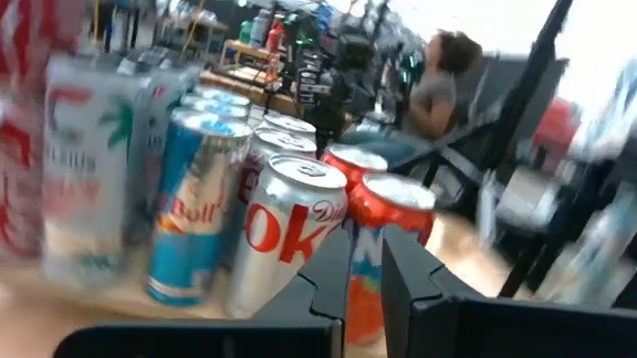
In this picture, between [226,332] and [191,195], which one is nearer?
[226,332]

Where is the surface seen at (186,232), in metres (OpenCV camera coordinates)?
(-0.088, 0.036, 0.237)

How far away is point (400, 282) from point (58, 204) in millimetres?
237

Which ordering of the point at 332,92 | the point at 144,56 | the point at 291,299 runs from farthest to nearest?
the point at 332,92
the point at 144,56
the point at 291,299

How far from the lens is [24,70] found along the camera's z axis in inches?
8.17

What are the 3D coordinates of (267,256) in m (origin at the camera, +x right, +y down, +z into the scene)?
(-0.033, 0.051, 0.232)

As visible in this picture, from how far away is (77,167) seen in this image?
0.21 metres

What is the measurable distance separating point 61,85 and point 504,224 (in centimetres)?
70.6

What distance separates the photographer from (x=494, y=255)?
63.9cm

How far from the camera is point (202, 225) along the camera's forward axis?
238mm

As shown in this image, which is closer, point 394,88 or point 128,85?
point 128,85

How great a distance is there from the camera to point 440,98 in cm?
203.3

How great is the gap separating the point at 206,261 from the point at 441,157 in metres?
0.66

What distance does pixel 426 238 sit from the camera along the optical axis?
24.7 cm

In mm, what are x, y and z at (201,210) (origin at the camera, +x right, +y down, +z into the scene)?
(-76, 21, 233)

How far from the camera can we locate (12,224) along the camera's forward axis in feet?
0.77

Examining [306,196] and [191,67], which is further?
[191,67]

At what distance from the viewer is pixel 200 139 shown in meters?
0.22

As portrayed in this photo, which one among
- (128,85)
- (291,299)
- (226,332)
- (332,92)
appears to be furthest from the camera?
(332,92)

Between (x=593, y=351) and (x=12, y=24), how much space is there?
0.897 ft

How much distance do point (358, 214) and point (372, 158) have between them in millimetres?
94

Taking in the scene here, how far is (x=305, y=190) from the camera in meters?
0.22

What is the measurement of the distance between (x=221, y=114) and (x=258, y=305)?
141mm
